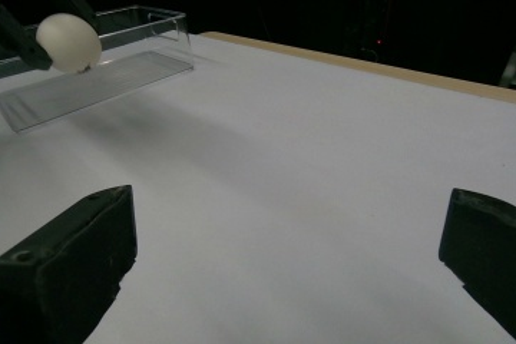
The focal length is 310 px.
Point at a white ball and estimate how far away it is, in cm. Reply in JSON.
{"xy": [68, 37], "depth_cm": 20.8}
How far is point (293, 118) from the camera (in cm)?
32.4
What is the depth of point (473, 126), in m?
0.29
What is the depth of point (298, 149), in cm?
28.0
